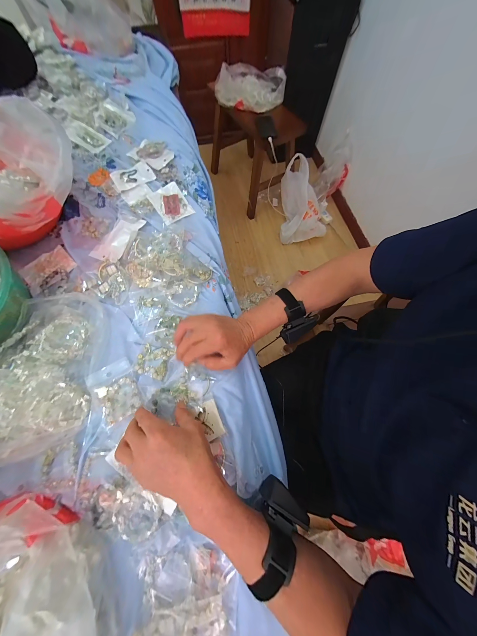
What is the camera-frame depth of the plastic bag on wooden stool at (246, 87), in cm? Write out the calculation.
Edge pixels: (214, 87), (284, 87)
True span across the line of sight ~ 34.7 cm
Span in pixels = 284 - 214 = 70 px
Focal length ~ 210 px
Distance = focal length * true span / span in pixels = 210 * 34.7 / 70 = 104.1 cm
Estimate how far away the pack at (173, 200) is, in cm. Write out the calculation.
Edge pixels: (159, 188), (180, 219)
True span across the line of sight ~ 9.0 cm
Span in pixels = sqrt((180 - 159)**2 + (219 - 188)**2) = 37 px
Distance = focal length * true span / span in pixels = 210 * 9.0 / 37 = 51.1 cm
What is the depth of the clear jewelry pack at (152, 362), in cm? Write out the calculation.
Edge pixels: (164, 347), (153, 378)
True span across the line of sight ~ 6.0 cm
Span in pixels = sqrt((164 - 153)**2 + (378 - 347)**2) = 33 px
Distance = focal length * true span / span in pixels = 210 * 6.0 / 33 = 38.2 cm
